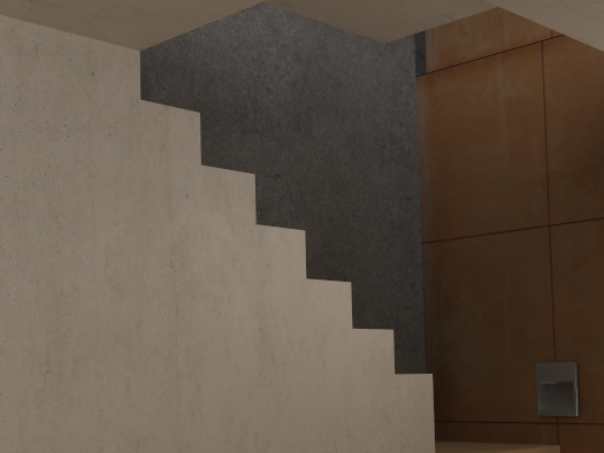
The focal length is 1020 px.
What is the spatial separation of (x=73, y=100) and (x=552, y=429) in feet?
9.77

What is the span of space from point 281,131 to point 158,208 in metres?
1.70

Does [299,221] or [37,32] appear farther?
[299,221]

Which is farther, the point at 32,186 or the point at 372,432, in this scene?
the point at 372,432

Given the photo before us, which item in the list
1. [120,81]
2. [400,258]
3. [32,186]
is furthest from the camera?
[400,258]

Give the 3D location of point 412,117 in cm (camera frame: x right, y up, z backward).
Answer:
(61, 59, -570)

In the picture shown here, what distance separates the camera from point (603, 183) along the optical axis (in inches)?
193

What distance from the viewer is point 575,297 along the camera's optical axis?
4.94 metres

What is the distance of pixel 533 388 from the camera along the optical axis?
505cm

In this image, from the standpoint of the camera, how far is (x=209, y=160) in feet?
15.0

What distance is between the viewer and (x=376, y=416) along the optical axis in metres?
3.97

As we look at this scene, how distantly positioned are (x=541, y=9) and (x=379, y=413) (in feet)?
5.53

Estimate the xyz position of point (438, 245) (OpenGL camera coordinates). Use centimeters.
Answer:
(74, -10, -554)

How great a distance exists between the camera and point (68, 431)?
297 centimetres

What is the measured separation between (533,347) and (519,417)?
36 centimetres

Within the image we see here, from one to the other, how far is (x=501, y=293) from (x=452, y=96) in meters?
1.11

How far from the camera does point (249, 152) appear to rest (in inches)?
187

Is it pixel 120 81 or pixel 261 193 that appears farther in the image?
pixel 261 193

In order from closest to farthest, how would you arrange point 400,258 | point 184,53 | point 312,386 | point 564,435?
1. point 312,386
2. point 184,53
3. point 564,435
4. point 400,258

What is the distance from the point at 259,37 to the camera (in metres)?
4.90

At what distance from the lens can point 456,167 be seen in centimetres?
550

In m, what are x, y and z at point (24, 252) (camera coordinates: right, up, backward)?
(-0.80, -0.07, -2.94)

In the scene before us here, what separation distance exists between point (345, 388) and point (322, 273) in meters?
1.23
